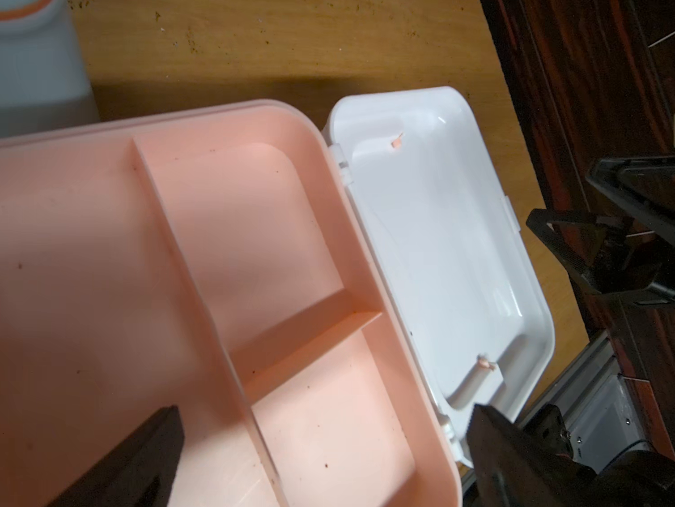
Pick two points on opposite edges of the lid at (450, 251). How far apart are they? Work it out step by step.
Physical size ≈ 21.6 cm
Opposite edges: (386, 93), (516, 414)
Apparent size = √((516 - 386)² + (414 - 93)²) = 346 px
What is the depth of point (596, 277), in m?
0.232
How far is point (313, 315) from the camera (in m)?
0.158
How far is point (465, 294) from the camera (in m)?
0.229
